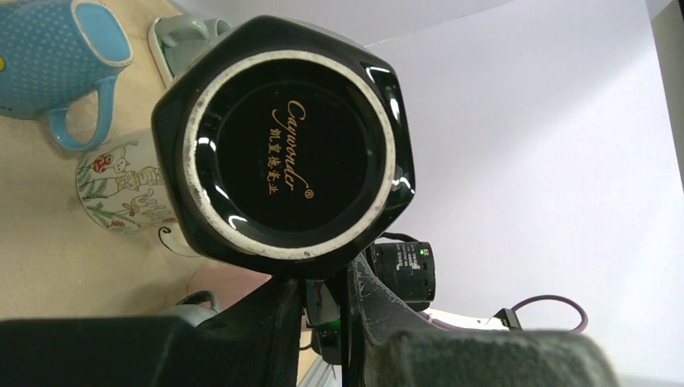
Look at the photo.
1. Point [440, 151] is it farther from camera than the blue dotted mug at [49, 56]? Reply YES or NO.
YES
2. From the camera, how far is point [93, 97]? Give it in cm. A rough figure will do.
37 cm
3. Depth reading at point [287, 101]? Give it in cm. A rough figure will do.
8 cm
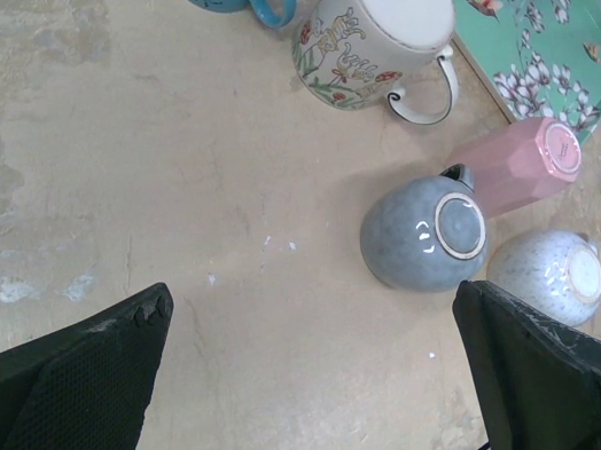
4. Point [1, 233] is it farther from camera than point [369, 243]? Reply YES or NO.
NO
5. From the camera, how far is the floral mug at [379, 28]? Give it in cm. A rough figure will do.
35 cm
6. Depth reading at point [563, 337]? Give it in cm. A rough figure will do.
10 cm
